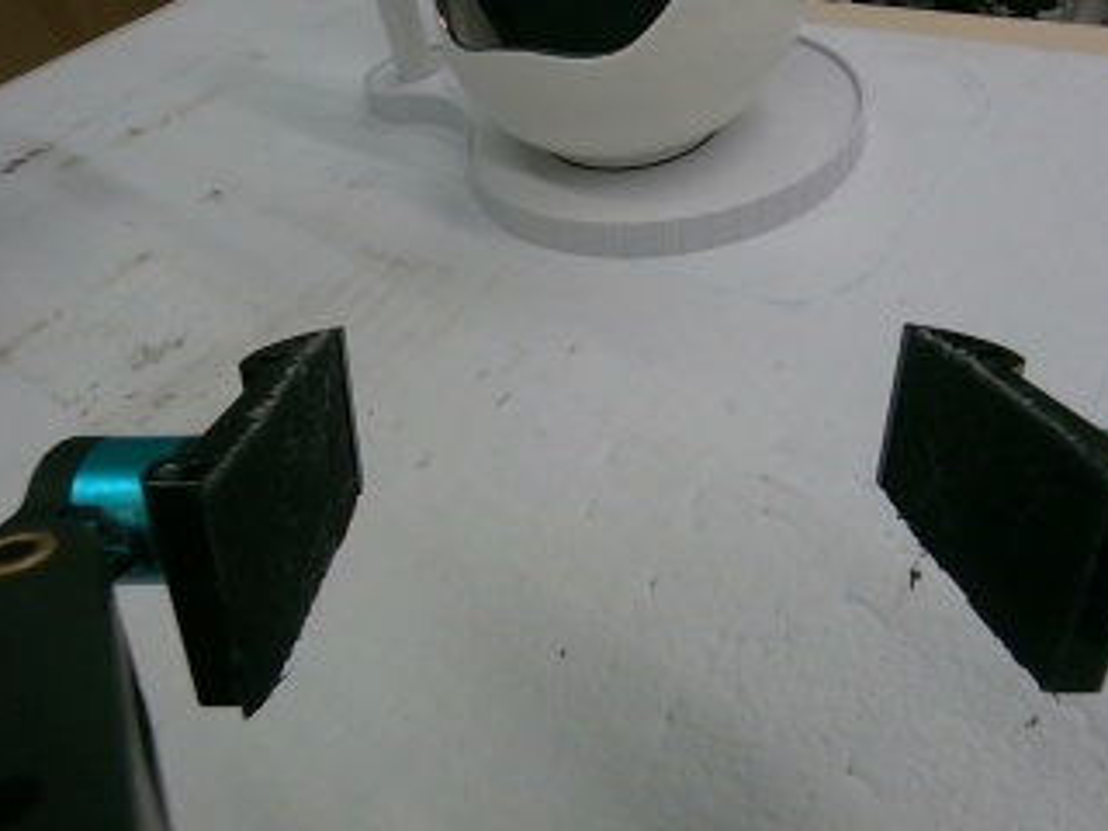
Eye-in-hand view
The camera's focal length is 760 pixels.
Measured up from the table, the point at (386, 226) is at 0.00 m.
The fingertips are 0.08 m off the table.
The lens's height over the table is 0.17 m.
